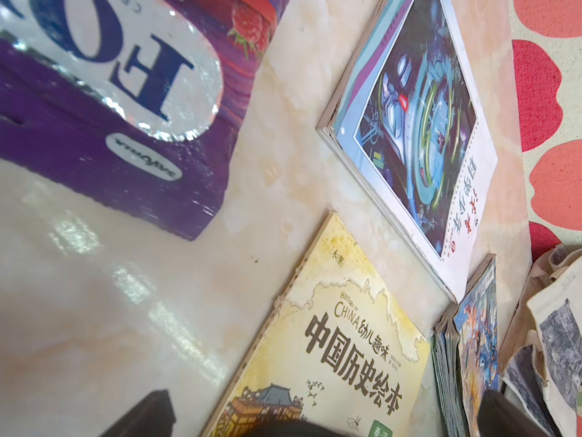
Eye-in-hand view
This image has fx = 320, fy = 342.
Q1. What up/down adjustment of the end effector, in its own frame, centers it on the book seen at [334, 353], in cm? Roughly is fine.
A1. down 7 centimeters

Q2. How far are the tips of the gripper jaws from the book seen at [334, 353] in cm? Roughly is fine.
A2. 11 centimeters

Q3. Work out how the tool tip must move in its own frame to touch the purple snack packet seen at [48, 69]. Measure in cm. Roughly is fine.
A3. left 7 centimeters; up 8 centimeters; forward 3 centimeters

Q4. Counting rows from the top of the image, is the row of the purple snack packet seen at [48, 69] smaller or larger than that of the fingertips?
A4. smaller

